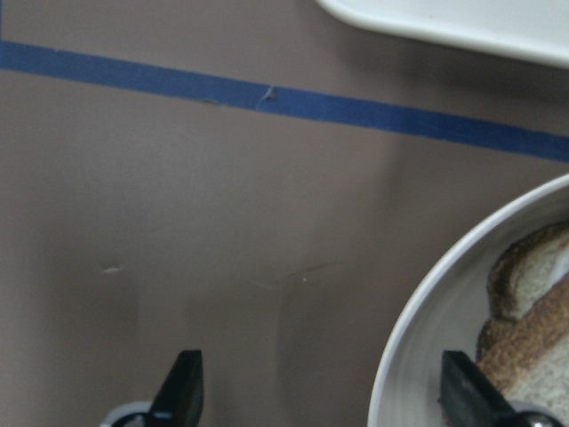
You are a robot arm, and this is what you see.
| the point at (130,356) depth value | 16.5 cm |
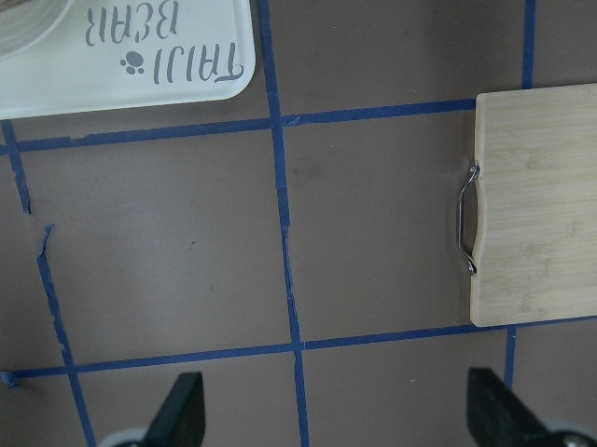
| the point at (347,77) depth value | 39.7 cm |
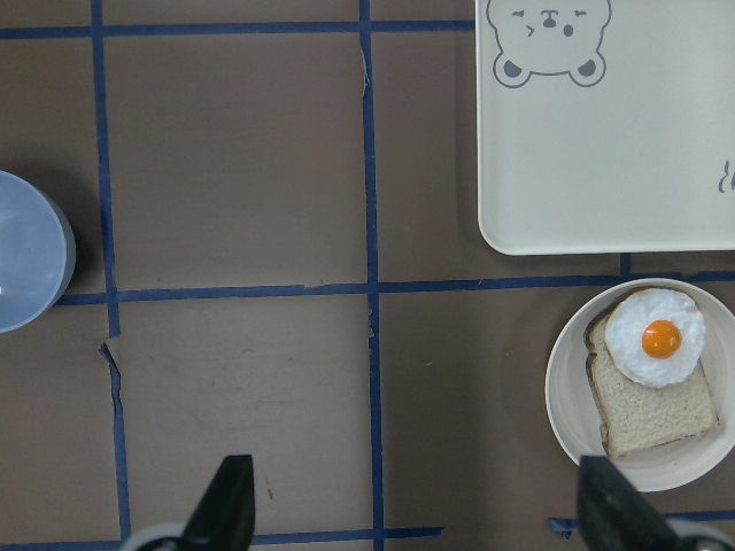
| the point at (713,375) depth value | 50.9 cm |
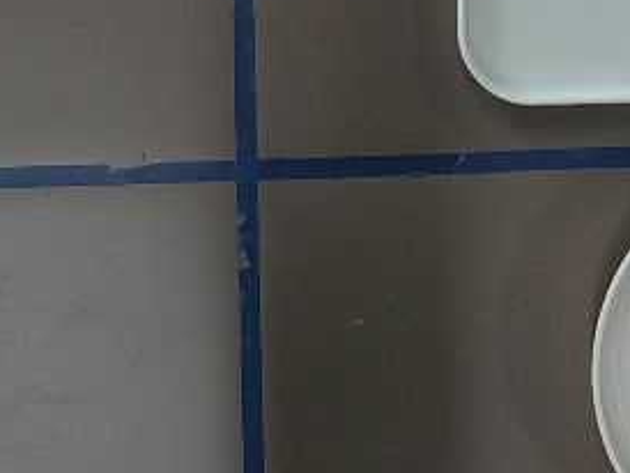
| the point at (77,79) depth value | 48.3 cm |
